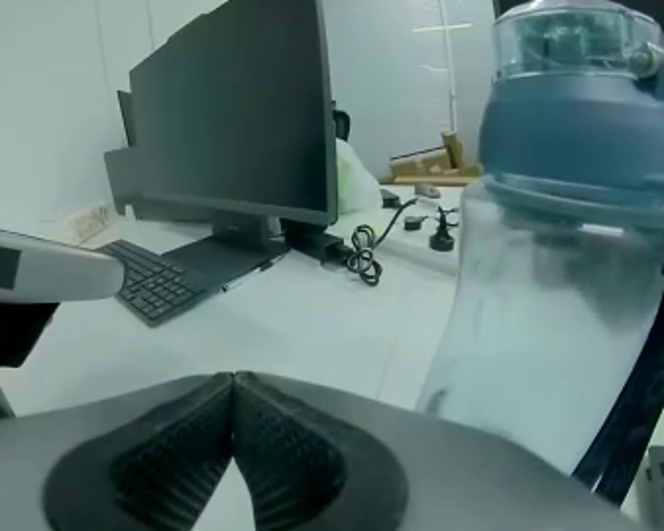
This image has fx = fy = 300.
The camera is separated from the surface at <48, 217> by 79.6 cm.
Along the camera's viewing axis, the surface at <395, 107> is 243.7 cm out.
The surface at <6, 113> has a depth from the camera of 55.2 cm.
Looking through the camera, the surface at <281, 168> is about 36.8 cm away.
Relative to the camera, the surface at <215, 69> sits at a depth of 36.7 cm.
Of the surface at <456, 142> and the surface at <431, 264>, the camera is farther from the surface at <456, 142>.
